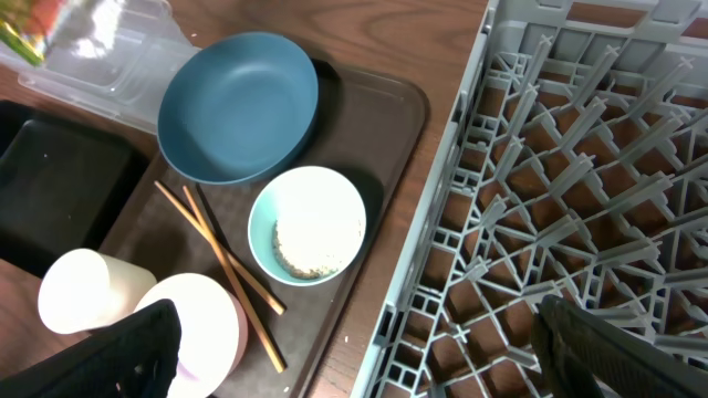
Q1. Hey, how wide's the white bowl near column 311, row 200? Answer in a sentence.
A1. Measured across, the white bowl near column 311, row 200 comes to 12.2 cm.

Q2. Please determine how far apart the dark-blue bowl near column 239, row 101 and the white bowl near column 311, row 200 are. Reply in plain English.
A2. Straight-line distance, the dark-blue bowl near column 239, row 101 to the white bowl near column 311, row 200: 18.5 cm.

